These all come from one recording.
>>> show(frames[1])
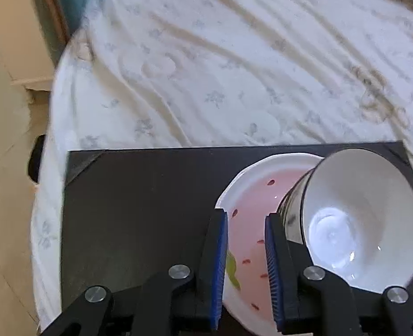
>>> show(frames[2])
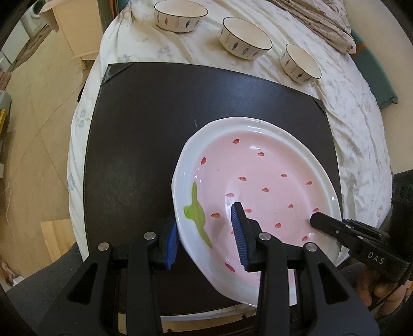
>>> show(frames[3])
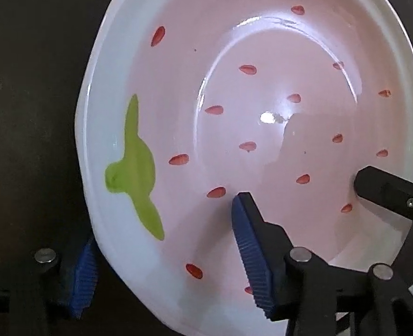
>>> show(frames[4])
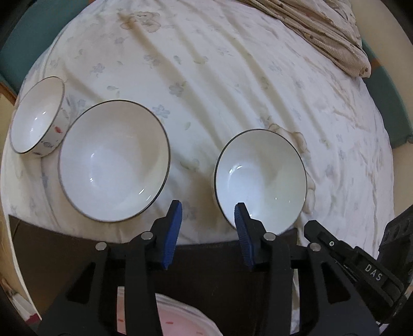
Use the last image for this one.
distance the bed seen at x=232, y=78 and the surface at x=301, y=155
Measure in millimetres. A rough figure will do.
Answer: around 162 mm
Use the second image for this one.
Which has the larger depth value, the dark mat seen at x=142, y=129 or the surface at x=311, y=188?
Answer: the dark mat seen at x=142, y=129
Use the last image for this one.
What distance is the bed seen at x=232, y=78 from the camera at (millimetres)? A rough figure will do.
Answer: around 222 mm
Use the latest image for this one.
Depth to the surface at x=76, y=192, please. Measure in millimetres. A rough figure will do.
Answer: around 106 mm
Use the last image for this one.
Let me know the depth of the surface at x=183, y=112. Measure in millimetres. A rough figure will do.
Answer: around 197 mm
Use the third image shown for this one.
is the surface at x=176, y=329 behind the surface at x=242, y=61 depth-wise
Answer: no
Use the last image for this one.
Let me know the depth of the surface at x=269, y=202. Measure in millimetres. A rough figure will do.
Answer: around 175 mm
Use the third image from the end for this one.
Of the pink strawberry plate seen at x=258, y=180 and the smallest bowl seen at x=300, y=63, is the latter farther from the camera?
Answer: yes
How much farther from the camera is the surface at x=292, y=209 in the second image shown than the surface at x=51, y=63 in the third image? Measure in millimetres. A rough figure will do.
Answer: 35 mm
